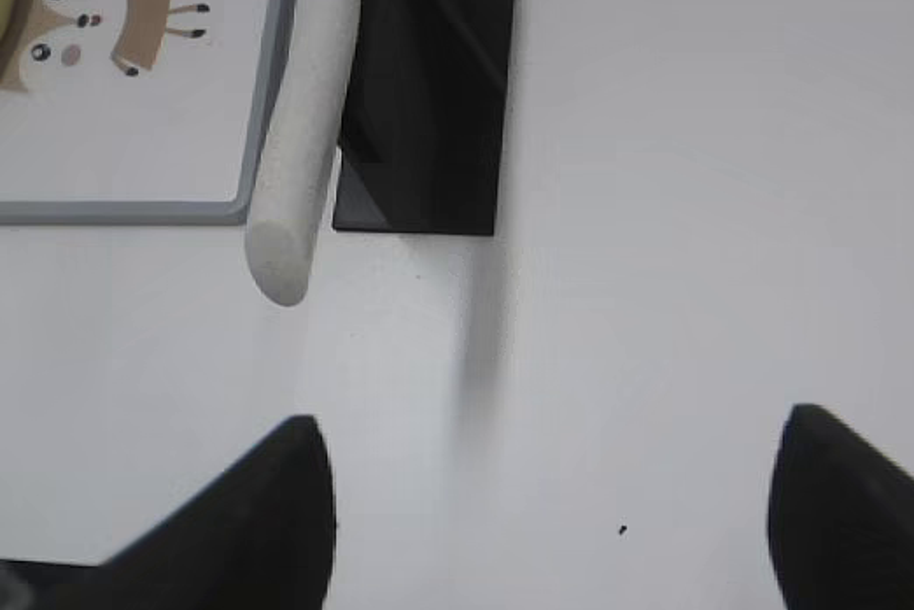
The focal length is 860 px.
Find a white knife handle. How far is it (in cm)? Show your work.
Position in the image: (298, 155)
Edges: (274, 109), (339, 123)
Size in pixels = sqrt((339 - 274)**2 + (123 - 109)**2) = 66 px
Physical size ~ 2.0 cm
Depth = focal length * physical size / size in pixels = 860 * 2.0 / 66 = 26.1 cm
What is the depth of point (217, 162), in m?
0.427
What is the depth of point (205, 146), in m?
0.430
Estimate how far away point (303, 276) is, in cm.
26.7
